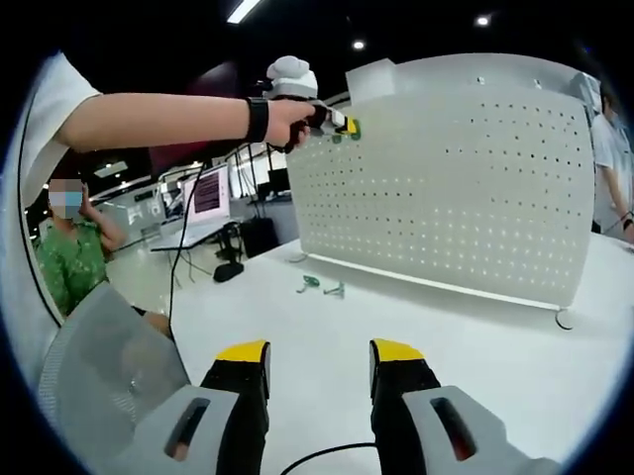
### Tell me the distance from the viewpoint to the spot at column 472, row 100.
Roughly 20.3 centimetres

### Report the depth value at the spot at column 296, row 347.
Roughly 28.4 centimetres

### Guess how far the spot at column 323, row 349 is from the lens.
Roughly 27.3 centimetres

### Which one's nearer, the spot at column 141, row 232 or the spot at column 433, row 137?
The spot at column 433, row 137

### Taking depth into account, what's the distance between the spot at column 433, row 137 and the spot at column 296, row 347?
Roughly 40.3 centimetres

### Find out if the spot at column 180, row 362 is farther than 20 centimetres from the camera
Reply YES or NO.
YES

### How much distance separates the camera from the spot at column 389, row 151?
Roughly 34.7 centimetres

